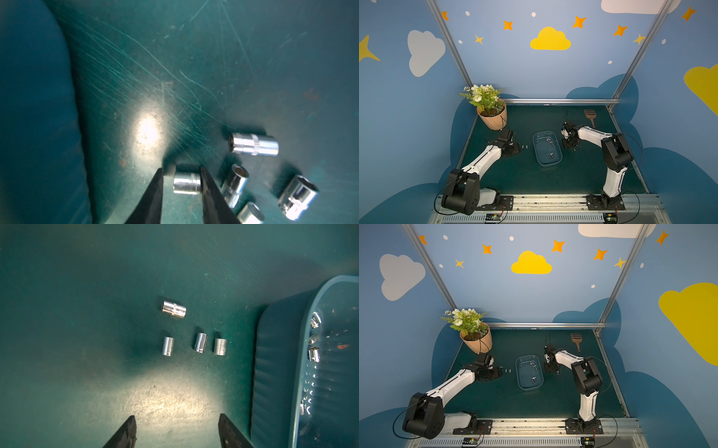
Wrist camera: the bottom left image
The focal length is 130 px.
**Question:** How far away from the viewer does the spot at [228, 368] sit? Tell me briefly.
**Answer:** 16.9 cm or so.

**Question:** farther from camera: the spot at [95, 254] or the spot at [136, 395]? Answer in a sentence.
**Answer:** My answer is the spot at [136, 395].

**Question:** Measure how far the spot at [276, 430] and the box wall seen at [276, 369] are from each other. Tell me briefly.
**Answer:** Roughly 6.4 cm in a straight line.

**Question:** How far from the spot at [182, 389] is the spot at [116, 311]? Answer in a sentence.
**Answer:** It comes to 10.8 cm.

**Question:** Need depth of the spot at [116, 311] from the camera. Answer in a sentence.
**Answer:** Its depth is about 12.1 cm.

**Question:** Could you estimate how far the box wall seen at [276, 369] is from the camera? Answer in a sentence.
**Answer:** The box wall seen at [276, 369] sits about 14.5 cm away.

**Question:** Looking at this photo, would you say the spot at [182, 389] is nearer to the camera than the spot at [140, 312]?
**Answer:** No.

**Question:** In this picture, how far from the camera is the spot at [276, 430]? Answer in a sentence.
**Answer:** I'd estimate 14.2 cm.

